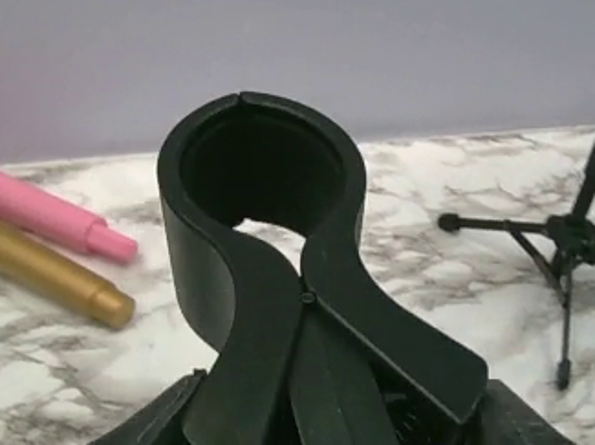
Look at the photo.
Q1. Of the right or left border of the picture, which does the black stand at (581, 244) sit nearer to?
Options: right | left
A1. right

Q2. For a person standing where the camera is and facing the same way, which hand, left or right, is nearer to the black stand at (581, 244)?
Options: right | left
A2. right

